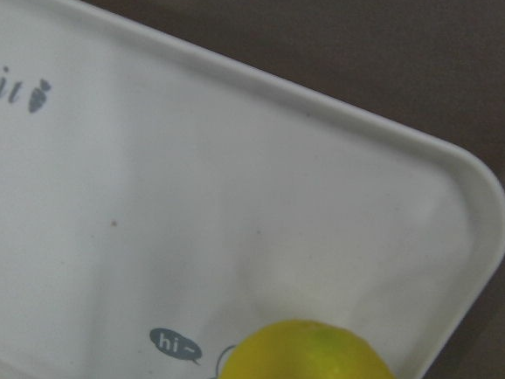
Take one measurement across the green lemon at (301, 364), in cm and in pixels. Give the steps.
Physical span: about 5.4 cm
Edge pixels: (225, 364), (384, 364)
Apparent span = 384 - 225 = 159 px
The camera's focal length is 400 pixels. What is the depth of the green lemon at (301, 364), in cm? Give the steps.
Distance from the camera = focal length * physical span / apparent span = 400 * 5.4 / 159 = 13.6 cm
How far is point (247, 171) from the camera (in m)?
0.166
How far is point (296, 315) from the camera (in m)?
0.183
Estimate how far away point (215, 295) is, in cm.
19.0
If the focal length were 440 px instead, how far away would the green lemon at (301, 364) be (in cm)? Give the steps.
Distance from the camera = focal length * physical span / apparent span = 440 * 5.4 / 159 = 14.9 cm
